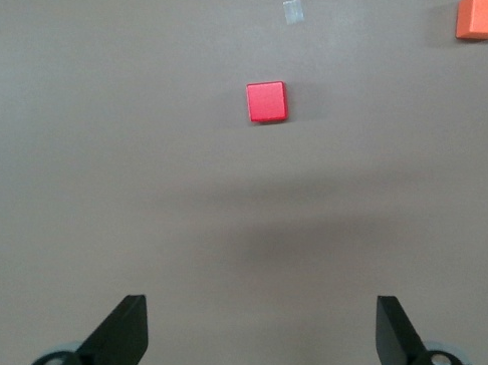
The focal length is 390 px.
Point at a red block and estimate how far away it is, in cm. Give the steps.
Location: (265, 97)
Opposite edges: (265, 82), (269, 120)
Apparent span = sqrt((269 - 265)^2 + (120 - 82)^2) = 38 px
Real span: about 4.9 cm
Distance from the camera = focal length * real span / apparent span = 390 * 4.9 / 38 = 50.3 cm
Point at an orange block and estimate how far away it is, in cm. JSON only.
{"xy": [486, 10], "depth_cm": 47.1}
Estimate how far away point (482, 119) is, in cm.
54.3
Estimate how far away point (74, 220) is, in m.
0.593
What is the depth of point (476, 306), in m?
0.592
